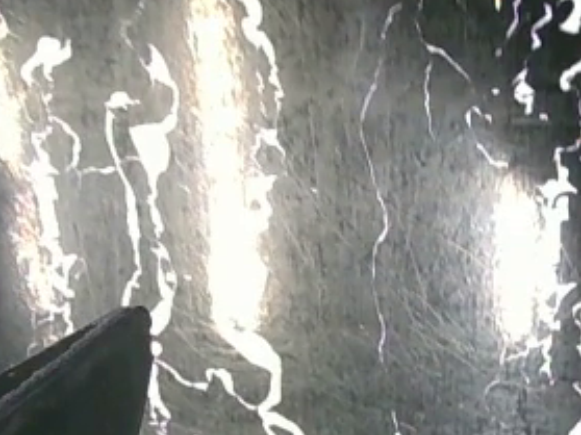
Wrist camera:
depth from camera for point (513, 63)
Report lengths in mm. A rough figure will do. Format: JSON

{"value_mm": 256}

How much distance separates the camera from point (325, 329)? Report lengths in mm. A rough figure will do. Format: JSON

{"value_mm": 311}

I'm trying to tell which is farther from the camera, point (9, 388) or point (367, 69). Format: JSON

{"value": "point (367, 69)"}

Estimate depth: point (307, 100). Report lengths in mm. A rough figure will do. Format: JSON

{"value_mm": 280}

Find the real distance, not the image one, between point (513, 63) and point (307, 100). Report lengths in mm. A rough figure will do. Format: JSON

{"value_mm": 70}

